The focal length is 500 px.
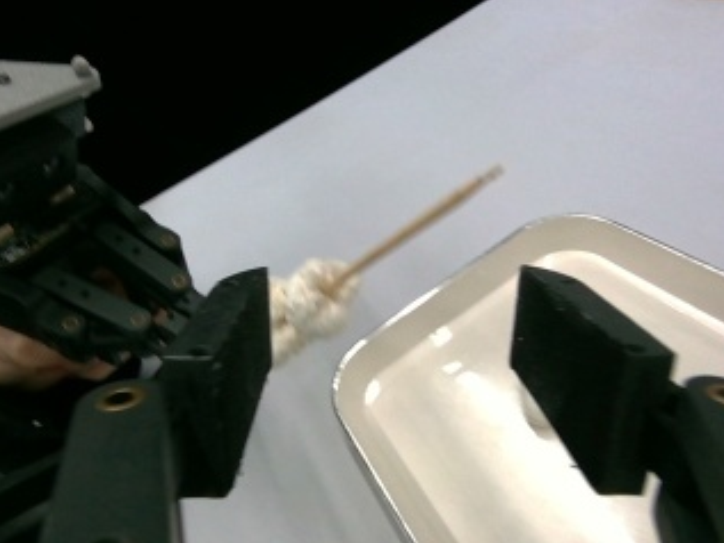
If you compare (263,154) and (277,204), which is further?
(263,154)

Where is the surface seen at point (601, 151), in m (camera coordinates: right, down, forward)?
(0.145, -0.073, 0.303)

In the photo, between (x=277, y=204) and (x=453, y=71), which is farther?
(x=453, y=71)

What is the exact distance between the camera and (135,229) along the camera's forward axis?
20.3cm

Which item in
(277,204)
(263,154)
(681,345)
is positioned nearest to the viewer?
(681,345)

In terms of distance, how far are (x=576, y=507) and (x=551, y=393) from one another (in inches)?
4.10

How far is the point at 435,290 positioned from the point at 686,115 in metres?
0.194

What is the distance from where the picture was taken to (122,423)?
0.060 m

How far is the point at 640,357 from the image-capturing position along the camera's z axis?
0.221 ft

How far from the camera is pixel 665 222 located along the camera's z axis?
244 millimetres

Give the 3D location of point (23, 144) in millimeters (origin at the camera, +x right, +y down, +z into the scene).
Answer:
(-116, -43, 166)

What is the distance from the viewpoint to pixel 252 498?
0.222 meters

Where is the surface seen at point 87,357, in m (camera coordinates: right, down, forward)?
(-0.102, 0.032, 0.182)

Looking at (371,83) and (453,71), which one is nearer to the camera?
(453,71)

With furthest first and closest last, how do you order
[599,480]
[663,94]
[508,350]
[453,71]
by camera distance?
1. [453,71]
2. [663,94]
3. [508,350]
4. [599,480]

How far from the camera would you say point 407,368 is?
9.33 inches

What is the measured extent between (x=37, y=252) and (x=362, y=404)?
14.7 cm

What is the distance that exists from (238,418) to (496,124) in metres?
0.348

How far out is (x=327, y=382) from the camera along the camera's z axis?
0.256 m

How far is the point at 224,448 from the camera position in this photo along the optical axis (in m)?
0.072

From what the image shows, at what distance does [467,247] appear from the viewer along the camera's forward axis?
0.946 feet

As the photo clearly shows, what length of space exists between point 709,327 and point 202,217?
40.3 cm

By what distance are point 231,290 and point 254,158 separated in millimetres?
466
